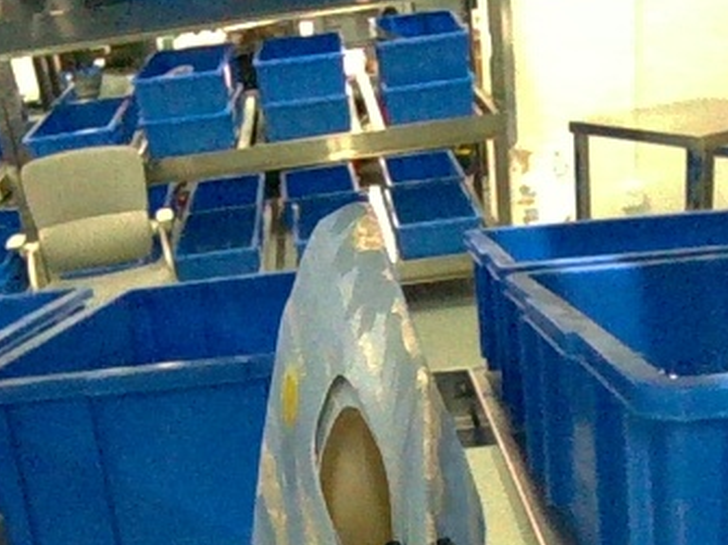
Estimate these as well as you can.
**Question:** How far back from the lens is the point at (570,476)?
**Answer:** 59.8 cm

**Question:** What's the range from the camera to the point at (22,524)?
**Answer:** 66.3 cm

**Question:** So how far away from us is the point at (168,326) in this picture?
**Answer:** 106.7 cm

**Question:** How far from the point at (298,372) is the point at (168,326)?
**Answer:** 94.5 cm

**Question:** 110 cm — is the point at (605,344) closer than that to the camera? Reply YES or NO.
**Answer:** YES

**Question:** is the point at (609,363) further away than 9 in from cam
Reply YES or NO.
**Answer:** YES

